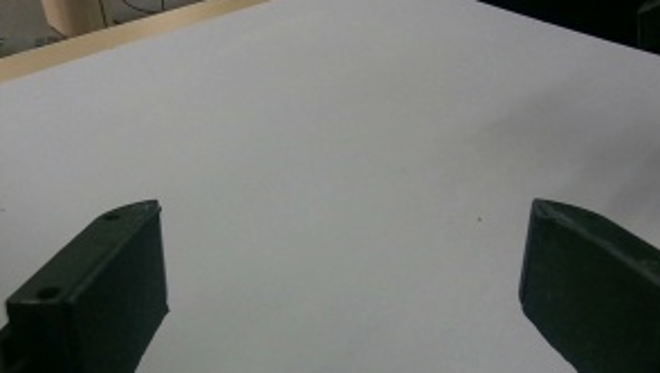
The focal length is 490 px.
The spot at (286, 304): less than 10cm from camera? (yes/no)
no
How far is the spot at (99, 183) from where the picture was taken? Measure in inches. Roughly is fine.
It's 12in away.
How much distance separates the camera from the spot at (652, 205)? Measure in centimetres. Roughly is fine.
Somewhere near 33cm.
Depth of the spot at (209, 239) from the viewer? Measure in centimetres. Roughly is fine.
The depth is 28cm.
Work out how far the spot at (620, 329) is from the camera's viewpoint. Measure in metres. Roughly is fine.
Somewhere near 0.07m.
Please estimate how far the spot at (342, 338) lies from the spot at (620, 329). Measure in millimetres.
About 176mm, straight-line.
